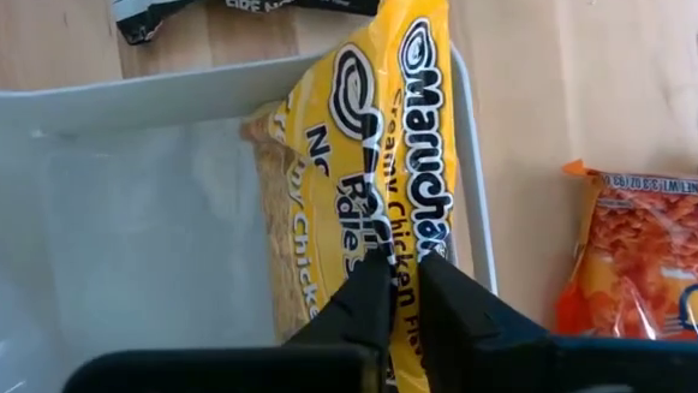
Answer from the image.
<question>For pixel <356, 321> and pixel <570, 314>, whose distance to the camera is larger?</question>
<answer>pixel <570, 314></answer>
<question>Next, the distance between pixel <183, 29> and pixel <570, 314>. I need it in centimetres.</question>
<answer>23.4</answer>
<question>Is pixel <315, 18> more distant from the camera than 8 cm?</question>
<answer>yes</answer>
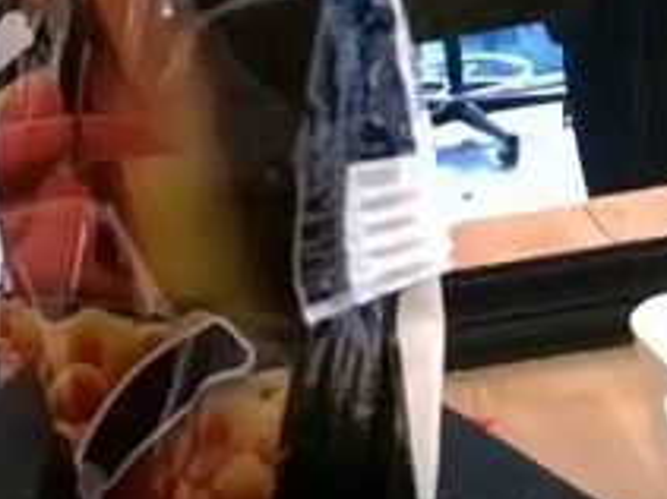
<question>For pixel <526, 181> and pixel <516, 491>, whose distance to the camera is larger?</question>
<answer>pixel <526, 181></answer>
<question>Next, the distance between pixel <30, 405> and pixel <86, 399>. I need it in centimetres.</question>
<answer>1.0</answer>
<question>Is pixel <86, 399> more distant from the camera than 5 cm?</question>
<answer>yes</answer>
